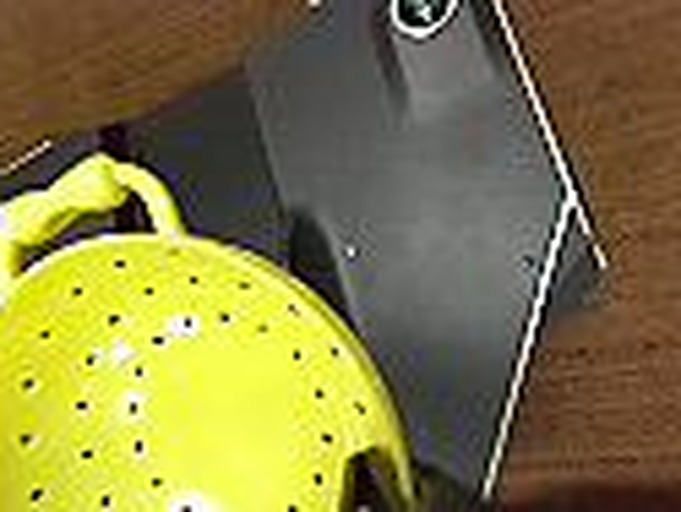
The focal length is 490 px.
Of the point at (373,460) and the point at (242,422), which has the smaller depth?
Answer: the point at (373,460)
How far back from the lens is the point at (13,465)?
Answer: 5.4 inches.
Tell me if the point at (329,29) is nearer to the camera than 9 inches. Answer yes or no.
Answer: no
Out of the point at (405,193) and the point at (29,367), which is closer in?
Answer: Pretty sure it's the point at (29,367).
